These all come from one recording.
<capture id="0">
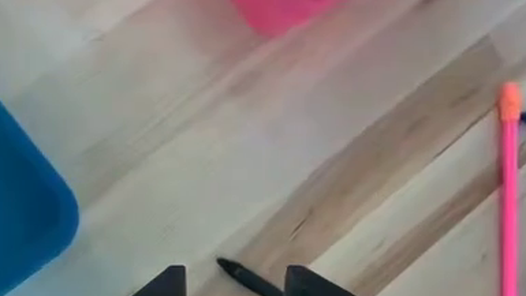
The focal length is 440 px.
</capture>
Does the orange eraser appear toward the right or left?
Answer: Right
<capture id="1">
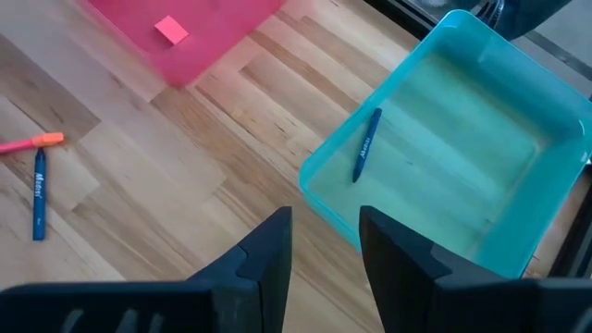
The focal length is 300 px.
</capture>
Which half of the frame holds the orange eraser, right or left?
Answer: Left
